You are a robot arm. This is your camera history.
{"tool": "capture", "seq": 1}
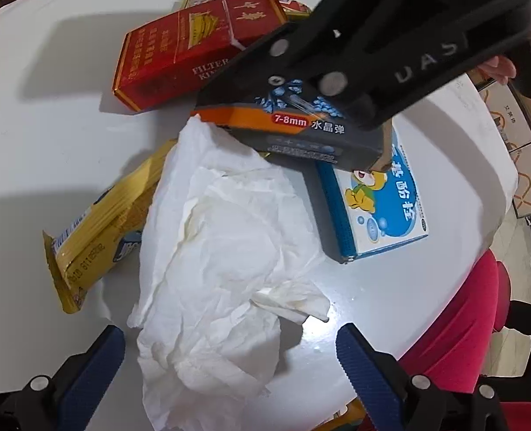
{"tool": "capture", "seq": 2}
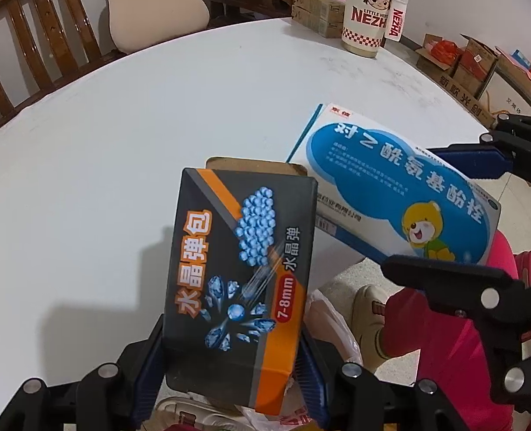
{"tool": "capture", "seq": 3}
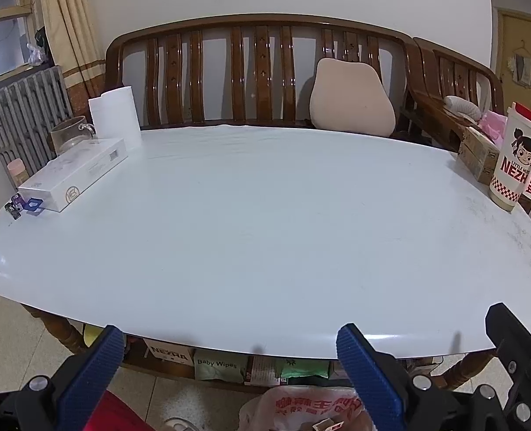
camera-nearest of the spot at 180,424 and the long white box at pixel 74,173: The long white box at pixel 74,173.
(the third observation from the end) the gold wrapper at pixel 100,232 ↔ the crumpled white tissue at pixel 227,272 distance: 50 mm.
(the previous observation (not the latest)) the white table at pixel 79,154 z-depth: 237 mm.
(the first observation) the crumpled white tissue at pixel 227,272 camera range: 89 mm.
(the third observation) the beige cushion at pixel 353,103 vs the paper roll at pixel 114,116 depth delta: 680 mm.
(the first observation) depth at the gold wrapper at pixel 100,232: 86 mm.
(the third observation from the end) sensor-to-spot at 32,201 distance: 101 mm.
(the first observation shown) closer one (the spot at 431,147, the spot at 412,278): The spot at 412,278.
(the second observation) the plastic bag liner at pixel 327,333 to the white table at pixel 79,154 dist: 493 mm.
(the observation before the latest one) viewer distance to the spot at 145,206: 204 mm.
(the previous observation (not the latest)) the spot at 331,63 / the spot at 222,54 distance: 163 mm.
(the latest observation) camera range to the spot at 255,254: 263 mm.
